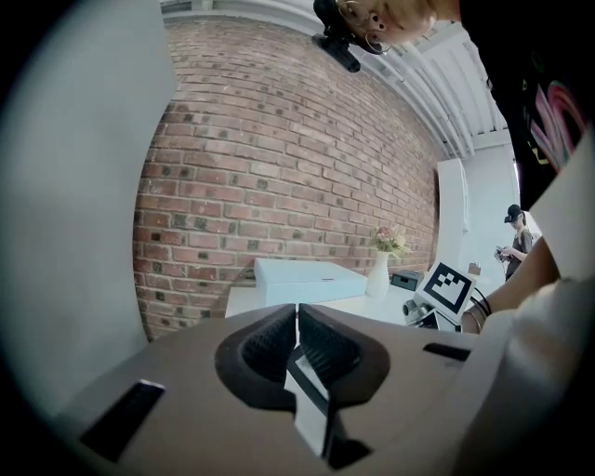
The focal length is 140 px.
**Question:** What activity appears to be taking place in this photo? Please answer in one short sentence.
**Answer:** A person appears to be holding or operating a gripper device indoors.

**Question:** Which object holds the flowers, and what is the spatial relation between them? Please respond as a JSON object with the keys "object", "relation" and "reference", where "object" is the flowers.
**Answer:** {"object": "flowers", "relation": "in", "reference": "white vase"}

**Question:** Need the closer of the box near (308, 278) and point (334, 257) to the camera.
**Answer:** The box near (308, 278).

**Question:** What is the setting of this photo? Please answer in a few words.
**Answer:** An indoor room with a brick wall.

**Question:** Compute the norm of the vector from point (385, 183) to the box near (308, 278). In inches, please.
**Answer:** 33.4 in.

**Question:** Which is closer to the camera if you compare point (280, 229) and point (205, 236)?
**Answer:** Point (205, 236).

